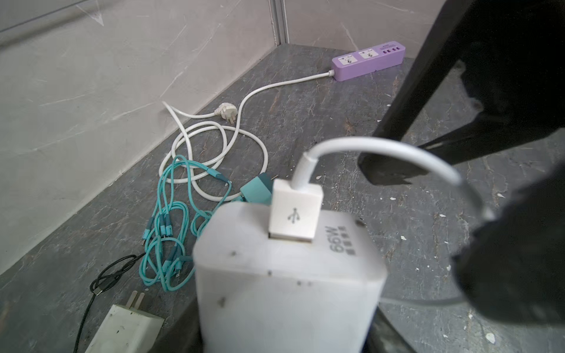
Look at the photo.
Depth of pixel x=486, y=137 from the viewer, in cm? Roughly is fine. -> 9 cm
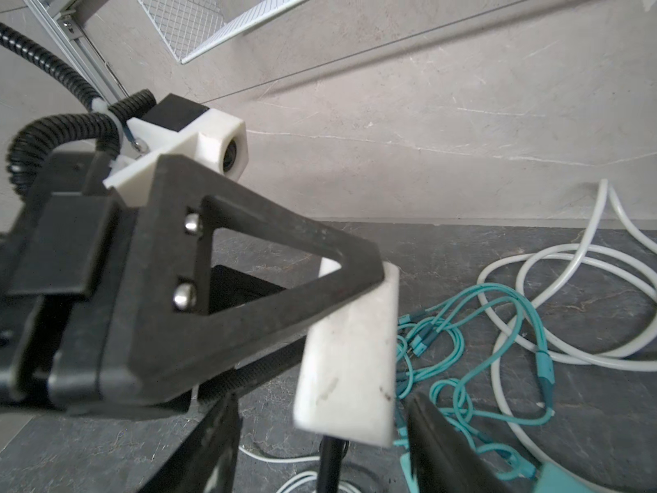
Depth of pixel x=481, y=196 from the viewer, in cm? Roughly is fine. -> 39 cm
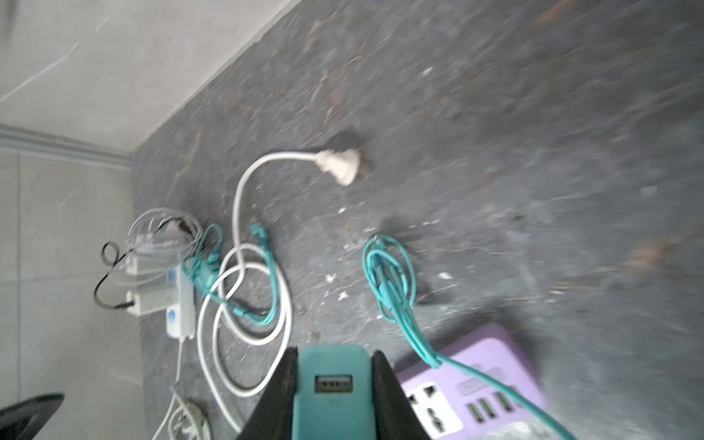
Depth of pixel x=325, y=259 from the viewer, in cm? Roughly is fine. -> 29 cm
